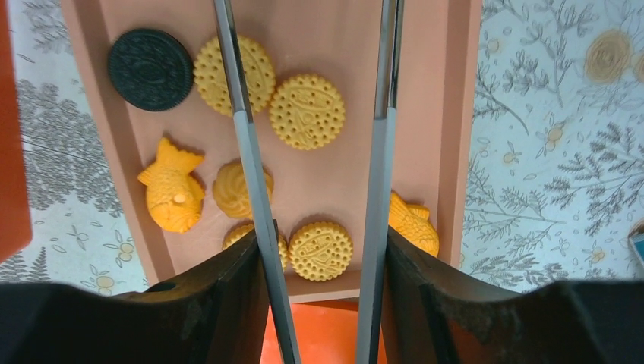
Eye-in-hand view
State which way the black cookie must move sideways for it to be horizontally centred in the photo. Right
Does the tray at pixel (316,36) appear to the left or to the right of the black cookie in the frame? Right
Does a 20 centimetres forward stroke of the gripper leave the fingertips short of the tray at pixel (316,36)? No
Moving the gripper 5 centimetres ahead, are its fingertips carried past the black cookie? No
